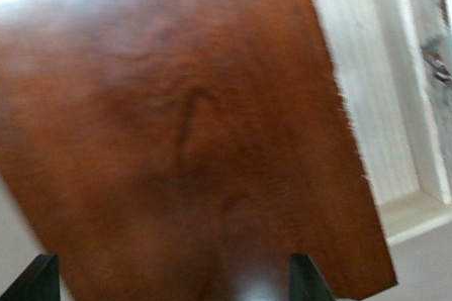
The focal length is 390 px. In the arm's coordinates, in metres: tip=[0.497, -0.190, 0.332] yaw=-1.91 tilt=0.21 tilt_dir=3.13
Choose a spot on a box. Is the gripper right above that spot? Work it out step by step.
Box: pixel (156, 130)
Where the gripper would land: (172, 151)
Offset right in the image ≈ -0.011 m
Offset up in the image ≈ 0.016 m
Image right, in the arm's axes = (cos(yaw), sin(yaw)) = (cos(-1.91), sin(-1.91)) = (-0.333, -0.943)
Image up, in the arm's axes = (-sin(yaw), cos(yaw)) = (0.943, -0.333)
Move = offset right · image right + offset up · image up = -0.011 · (-0.333, -0.943) + 0.016 · (0.943, -0.333) = (0.019, 0.005) m
New position = tip + move = (0.497, -0.190) + (0.019, 0.005) = (0.516, -0.185) m
Distance to move = √(0.019² + 0.005²) = 0.01965 m
Lined up (within 0.02 m)? 0.01965 < 0.02, so yes
